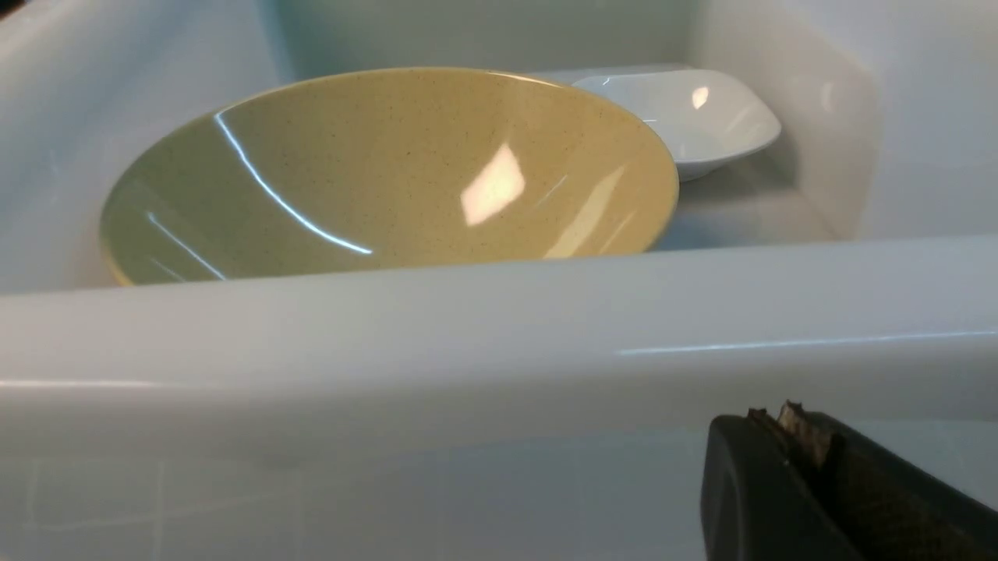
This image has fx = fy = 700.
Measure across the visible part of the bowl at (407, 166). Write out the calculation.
Real size ≈ 22.9 cm
Edge pixels: (114, 186), (668, 151)
Size in the image = √((668 − 114)² + (186 − 151)²) = 555 px
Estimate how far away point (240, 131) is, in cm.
34.7
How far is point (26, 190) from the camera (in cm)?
23.0
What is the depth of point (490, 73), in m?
0.39
